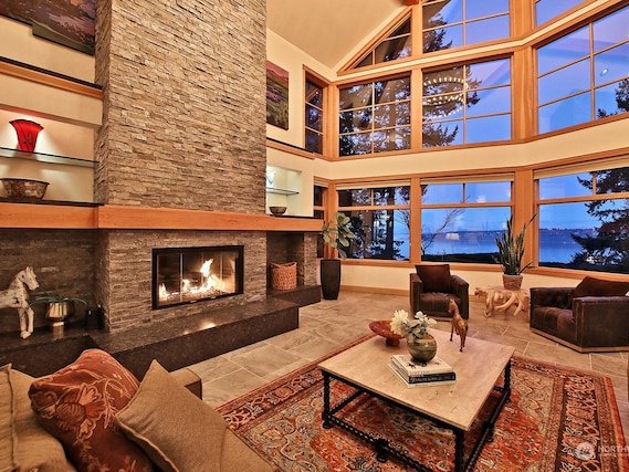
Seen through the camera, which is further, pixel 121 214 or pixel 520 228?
pixel 520 228

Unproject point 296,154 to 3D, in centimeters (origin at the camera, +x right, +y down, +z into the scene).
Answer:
(-34, -155, 564)

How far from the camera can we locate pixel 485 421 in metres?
2.08

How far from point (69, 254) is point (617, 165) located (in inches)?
291

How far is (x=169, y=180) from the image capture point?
3420 mm

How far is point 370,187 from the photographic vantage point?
672cm

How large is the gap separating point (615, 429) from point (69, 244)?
200 inches

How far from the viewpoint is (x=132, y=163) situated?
10.3ft

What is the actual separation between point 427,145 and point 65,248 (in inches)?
246

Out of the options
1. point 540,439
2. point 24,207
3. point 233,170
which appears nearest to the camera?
point 540,439

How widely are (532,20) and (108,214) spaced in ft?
24.5

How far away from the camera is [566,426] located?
83.9 inches

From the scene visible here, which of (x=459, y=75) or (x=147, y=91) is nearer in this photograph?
(x=147, y=91)

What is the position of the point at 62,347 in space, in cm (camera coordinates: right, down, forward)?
(-240, 106, 279)

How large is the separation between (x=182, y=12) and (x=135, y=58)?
2.96 feet

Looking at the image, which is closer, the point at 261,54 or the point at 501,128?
the point at 261,54

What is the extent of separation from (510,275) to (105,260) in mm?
5576

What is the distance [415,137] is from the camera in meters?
6.29

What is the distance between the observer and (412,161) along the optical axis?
623 centimetres

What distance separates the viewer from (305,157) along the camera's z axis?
230 inches

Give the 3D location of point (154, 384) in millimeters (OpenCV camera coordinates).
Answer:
(-646, 595, 1184)

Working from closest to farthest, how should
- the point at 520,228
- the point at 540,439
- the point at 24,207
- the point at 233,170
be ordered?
the point at 540,439 < the point at 24,207 < the point at 233,170 < the point at 520,228

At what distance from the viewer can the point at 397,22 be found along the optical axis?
6506 mm
